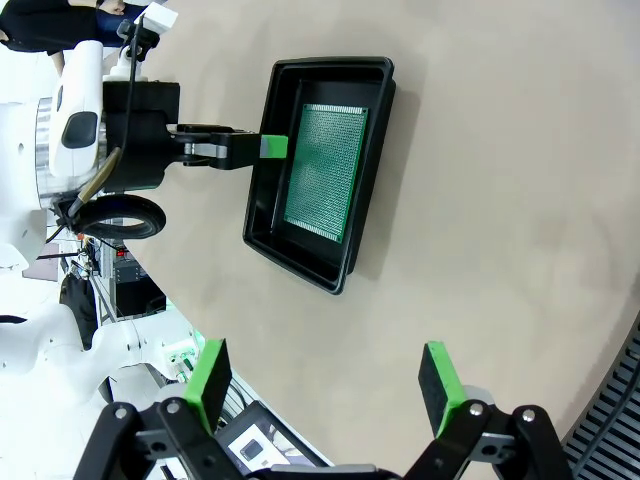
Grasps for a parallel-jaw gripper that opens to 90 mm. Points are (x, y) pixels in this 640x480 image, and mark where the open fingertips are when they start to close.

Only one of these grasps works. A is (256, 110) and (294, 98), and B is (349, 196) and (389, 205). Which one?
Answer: B

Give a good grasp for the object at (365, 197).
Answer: [[257, 155], [300, 163]]

